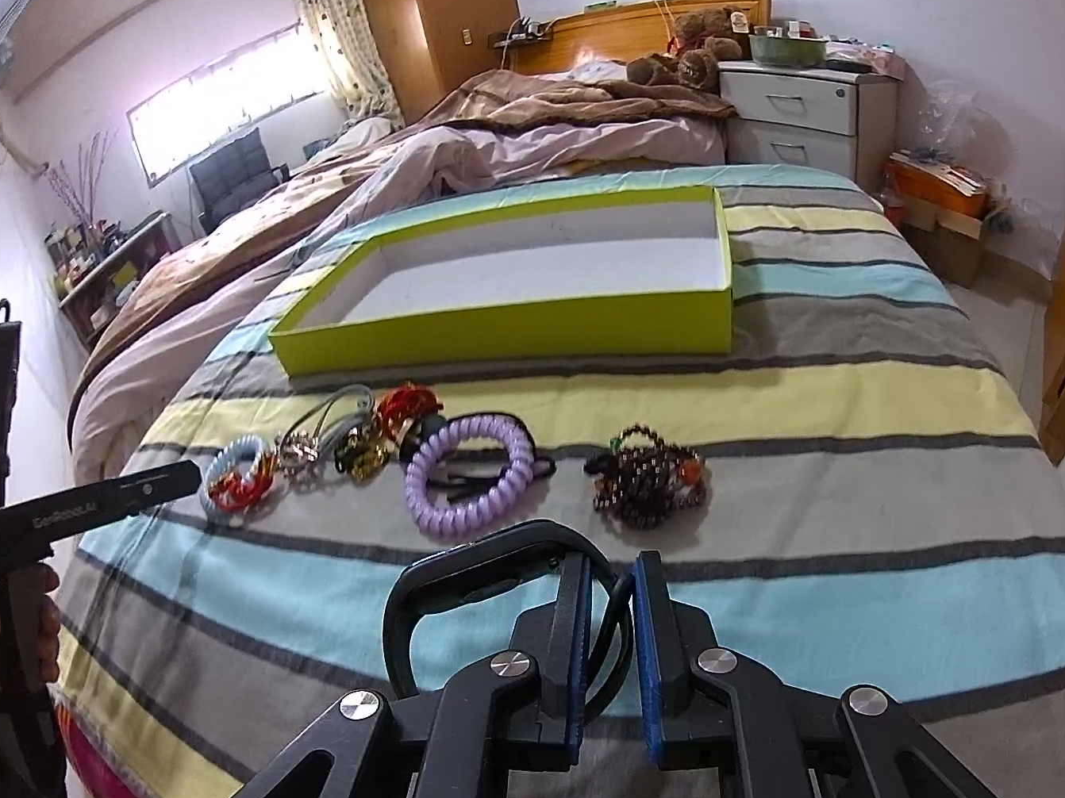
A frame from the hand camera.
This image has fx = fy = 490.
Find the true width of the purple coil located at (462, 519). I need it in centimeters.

The physical width of the purple coil located at (462, 519) comes out to 5.4cm.

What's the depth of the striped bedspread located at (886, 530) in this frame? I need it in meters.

Looking through the camera, the striped bedspread located at (886, 530) is about 0.145m away.

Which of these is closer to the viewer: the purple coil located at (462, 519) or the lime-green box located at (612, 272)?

Comparing the purple coil located at (462, 519) and the lime-green box located at (612, 272), the smaller distance from the camera belongs to the purple coil.

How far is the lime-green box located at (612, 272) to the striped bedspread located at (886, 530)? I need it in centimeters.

The lime-green box located at (612, 272) and the striped bedspread located at (886, 530) are 21.7cm apart.

